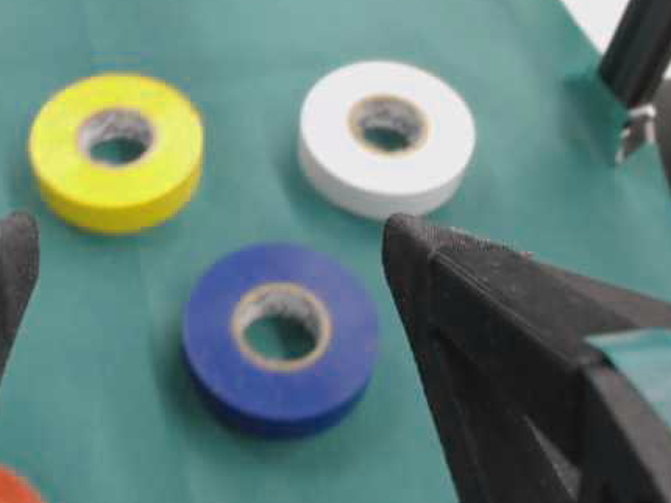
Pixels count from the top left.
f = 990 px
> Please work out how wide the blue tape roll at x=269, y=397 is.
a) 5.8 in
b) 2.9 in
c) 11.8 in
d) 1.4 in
b
